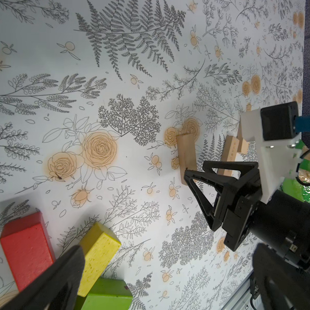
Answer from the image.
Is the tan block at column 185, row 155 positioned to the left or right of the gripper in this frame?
Right.

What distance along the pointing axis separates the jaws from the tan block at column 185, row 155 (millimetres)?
About 174 mm.

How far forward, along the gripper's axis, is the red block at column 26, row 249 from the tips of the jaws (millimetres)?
About 36 mm.

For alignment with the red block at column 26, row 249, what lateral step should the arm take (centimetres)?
Left: 12.0 cm.

